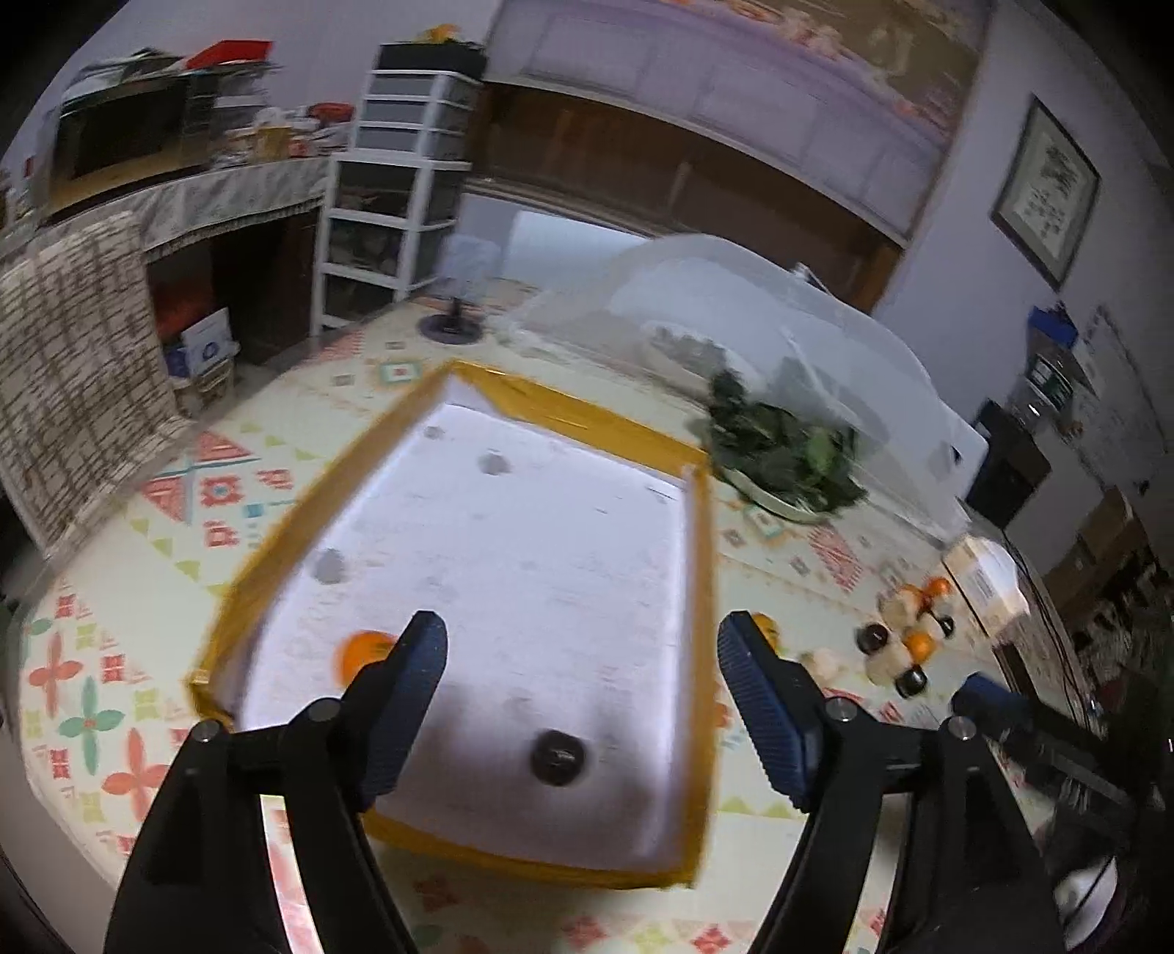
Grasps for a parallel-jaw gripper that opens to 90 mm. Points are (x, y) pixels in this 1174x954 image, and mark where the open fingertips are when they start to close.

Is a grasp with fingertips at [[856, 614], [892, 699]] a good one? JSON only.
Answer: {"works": true}

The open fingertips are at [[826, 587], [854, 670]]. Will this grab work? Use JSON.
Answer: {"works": false, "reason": "misses"}

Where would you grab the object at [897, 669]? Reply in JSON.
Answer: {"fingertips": [[861, 616], [890, 698]]}

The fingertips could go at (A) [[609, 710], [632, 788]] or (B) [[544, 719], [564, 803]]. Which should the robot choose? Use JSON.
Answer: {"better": "B", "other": "misses"}

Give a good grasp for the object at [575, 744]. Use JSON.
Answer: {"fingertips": [[517, 724], [589, 795]]}

